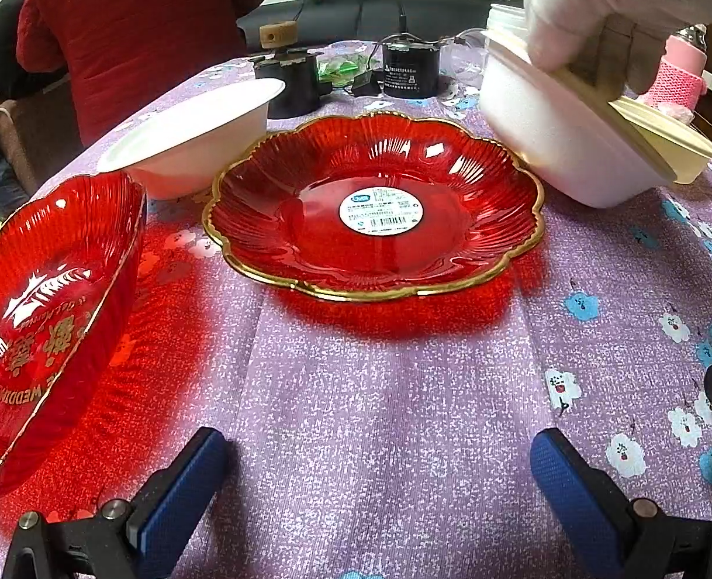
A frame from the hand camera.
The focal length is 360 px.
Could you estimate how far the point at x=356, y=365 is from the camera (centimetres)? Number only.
12.8
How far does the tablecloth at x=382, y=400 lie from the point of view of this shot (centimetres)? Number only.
11.8
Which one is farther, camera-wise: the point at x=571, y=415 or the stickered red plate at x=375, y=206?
stickered red plate at x=375, y=206
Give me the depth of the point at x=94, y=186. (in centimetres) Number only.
16.1
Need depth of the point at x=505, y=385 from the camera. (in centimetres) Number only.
11.8
